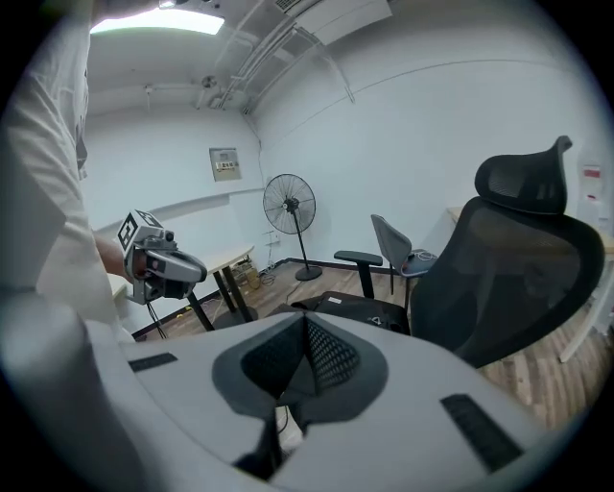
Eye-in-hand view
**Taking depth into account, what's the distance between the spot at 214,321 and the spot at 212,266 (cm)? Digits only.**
96.6

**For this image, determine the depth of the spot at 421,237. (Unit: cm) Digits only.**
127.6

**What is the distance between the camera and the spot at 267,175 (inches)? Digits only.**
94.4

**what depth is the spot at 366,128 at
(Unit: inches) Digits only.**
48.5

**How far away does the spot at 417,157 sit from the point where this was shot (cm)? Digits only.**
104.8

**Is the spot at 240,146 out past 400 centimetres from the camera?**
no

